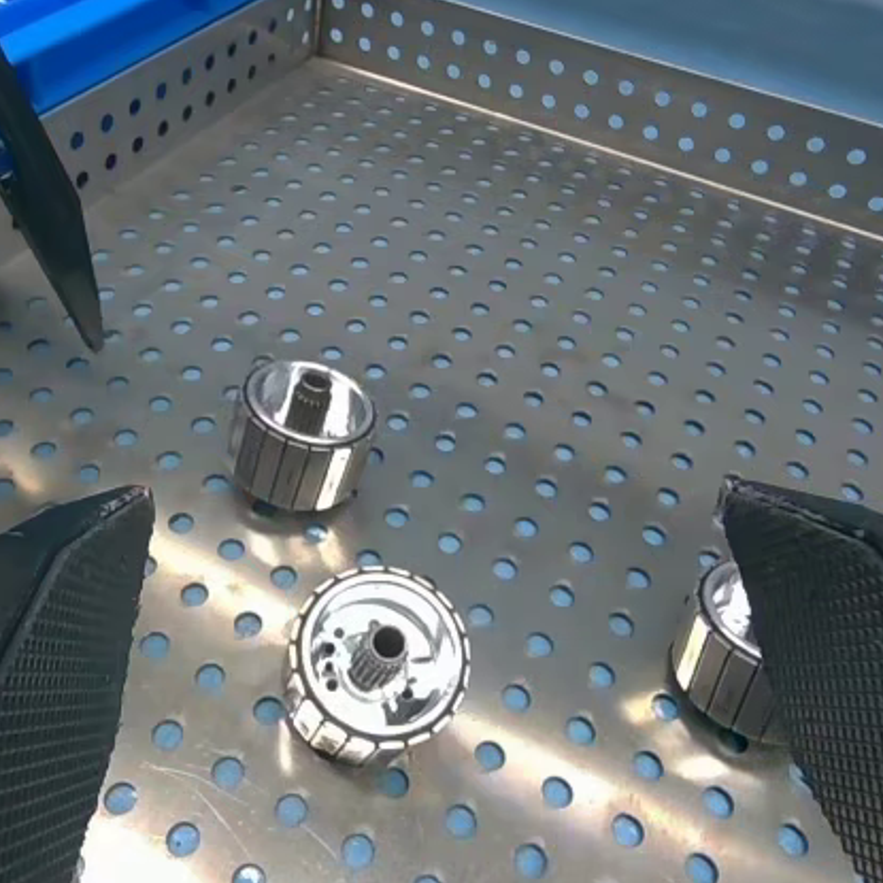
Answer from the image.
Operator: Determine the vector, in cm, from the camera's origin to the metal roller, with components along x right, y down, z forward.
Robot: (-1.1, 0.1, 22.7)
